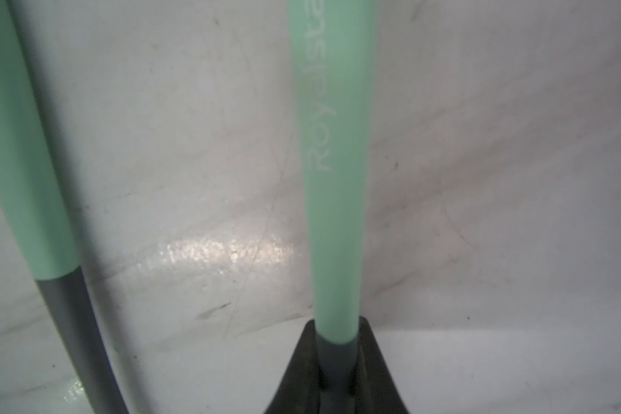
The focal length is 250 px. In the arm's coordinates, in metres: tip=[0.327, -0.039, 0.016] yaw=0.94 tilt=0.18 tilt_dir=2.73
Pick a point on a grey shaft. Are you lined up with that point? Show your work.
Grey shaft: at (65, 291)
Going straight down, the gripper lands at: (336, 332)
Gap right in the image ≈ -0.098 m
Gap up in the image ≈ 0.017 m
Image right, in the arm's axes = (cos(yaw), sin(yaw)) = (cos(0.94), sin(0.94)) = (0.590, 0.808)
Image up, in the arm's axes = (-sin(yaw), cos(yaw)) = (-0.808, 0.590)
Move = gap right × image right + gap up × image up = -0.098 × (0.590, 0.808) + 0.017 × (-0.808, 0.590) = (-0.072, -0.069) m
New position = tip + move = (0.327, -0.039) + (-0.072, -0.069) = (0.255, -0.108) m
Distance to move = √((-0.072)² + (-0.069)²) = 0.100 m
Lined up (within 0.02 m)? 0.100 ≥ 0.02, so no
